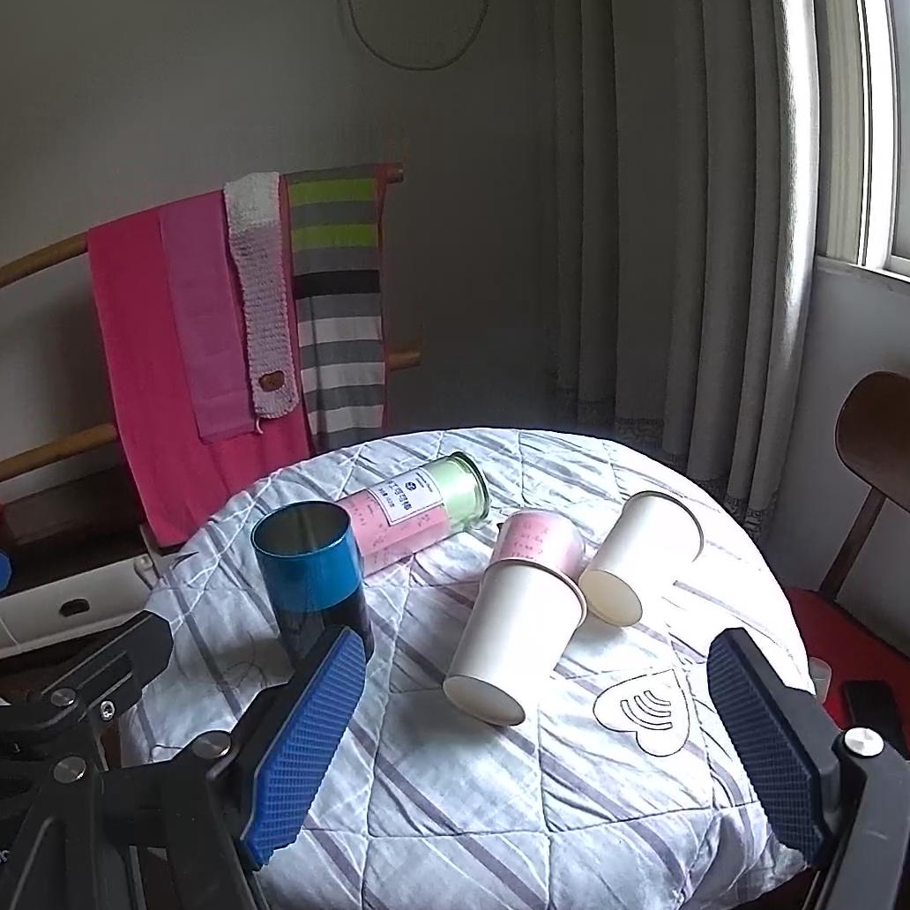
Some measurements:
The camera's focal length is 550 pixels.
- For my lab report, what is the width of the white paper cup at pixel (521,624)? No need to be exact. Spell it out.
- Six centimetres.
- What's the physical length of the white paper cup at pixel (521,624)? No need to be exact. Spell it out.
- Ten centimetres.
